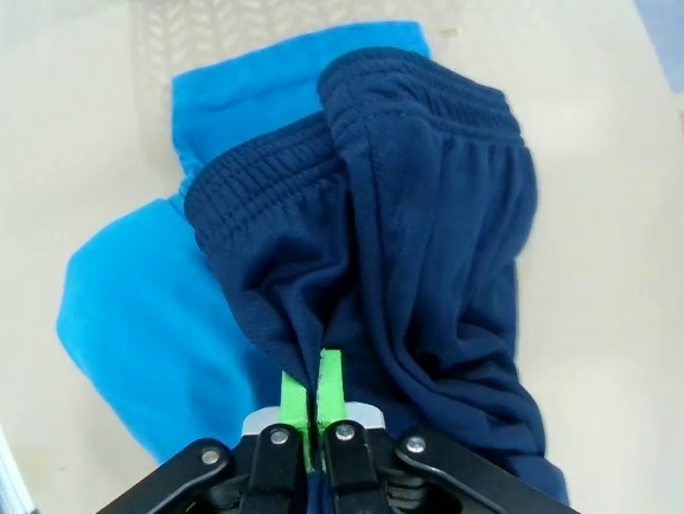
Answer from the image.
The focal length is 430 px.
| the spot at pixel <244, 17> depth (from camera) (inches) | 9.9 |
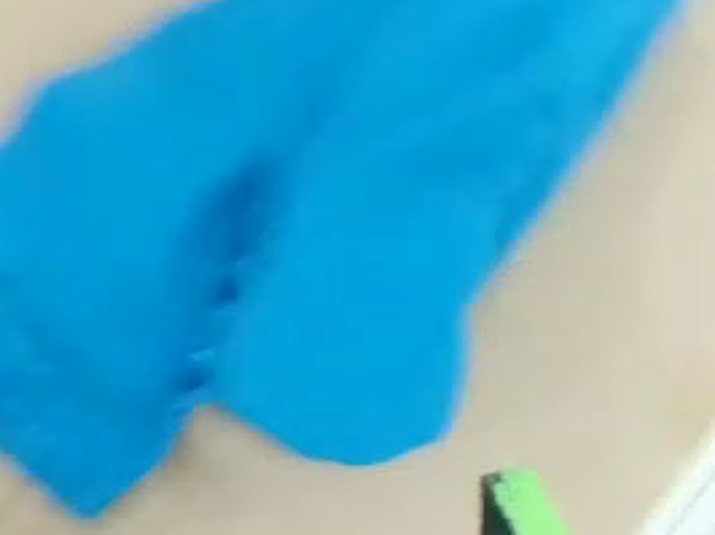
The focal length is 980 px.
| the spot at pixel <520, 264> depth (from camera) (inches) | 18.8 |
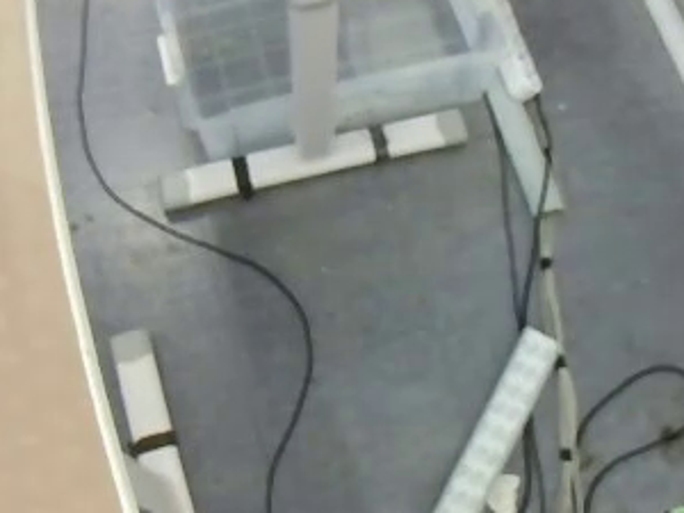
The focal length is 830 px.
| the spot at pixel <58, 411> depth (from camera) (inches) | 13.1 |
